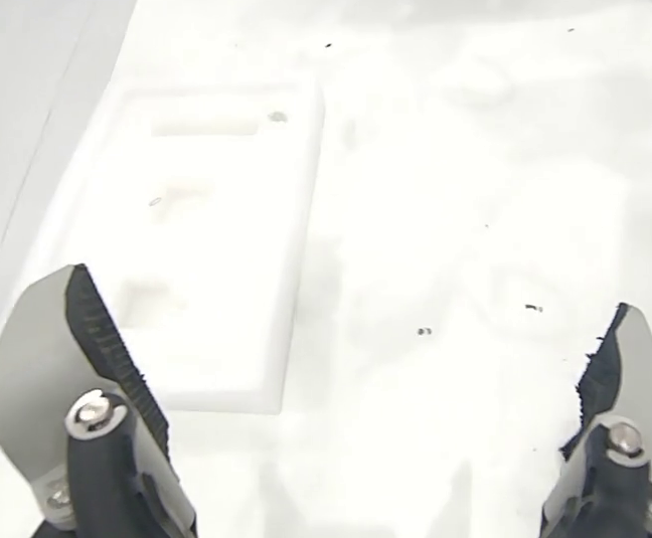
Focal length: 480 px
1. Which one is farther, camera-wise: the spot at pixel (492, 55) or the spot at pixel (317, 219)?
Looks like the spot at pixel (492, 55).
2. Which of the spot at pixel (237, 328) or the spot at pixel (454, 37) is the shorter distance from the camera?
The spot at pixel (237, 328), I think.
3. How far from the camera would you say the spot at pixel (537, 147) is in millimeters?
About 412 millimetres.
4. Give the depth of the spot at pixel (47, 16) relative to the camera. [millimeters]
Approximately 1762 millimetres.
5. Tell me the distance from the viewpoint to the spot at pixel (364, 412). [millimeters]
I'd estimate 316 millimetres.
